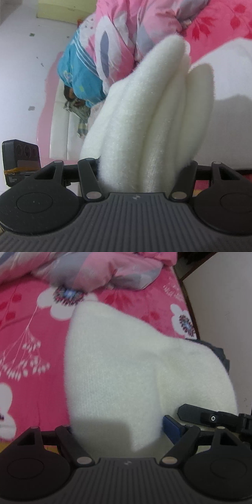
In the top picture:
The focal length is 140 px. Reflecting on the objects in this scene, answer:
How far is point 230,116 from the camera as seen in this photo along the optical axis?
0.711 feet

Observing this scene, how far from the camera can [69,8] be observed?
1.473 metres

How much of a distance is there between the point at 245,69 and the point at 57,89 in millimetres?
1758

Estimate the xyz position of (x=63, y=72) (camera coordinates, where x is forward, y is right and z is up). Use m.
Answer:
(1.101, -0.538, 0.446)

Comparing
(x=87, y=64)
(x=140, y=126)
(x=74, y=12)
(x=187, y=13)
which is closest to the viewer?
(x=140, y=126)

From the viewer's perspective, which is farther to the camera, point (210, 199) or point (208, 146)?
point (208, 146)

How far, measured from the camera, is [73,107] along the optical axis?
143.2 cm

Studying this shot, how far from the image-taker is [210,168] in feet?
0.262

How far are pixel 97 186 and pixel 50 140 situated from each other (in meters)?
1.614

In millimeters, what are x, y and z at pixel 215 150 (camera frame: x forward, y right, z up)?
(232, 164, -46)

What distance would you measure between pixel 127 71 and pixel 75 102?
70.2 cm

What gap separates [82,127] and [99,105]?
53.0 cm

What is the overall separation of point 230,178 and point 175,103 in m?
0.060

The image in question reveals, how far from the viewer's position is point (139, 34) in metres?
0.526

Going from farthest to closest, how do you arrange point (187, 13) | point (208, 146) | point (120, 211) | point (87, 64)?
point (87, 64) > point (187, 13) > point (208, 146) > point (120, 211)

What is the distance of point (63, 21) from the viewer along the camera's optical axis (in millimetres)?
1722

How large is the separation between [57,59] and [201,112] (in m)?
2.023

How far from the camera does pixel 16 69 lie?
1.367 metres

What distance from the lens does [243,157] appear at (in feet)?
0.585

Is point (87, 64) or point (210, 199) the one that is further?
point (87, 64)

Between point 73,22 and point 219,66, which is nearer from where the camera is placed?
point 219,66

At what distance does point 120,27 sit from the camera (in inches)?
21.35

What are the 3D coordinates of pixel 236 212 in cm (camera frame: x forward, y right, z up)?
(3.9, 4.5, -3.6)
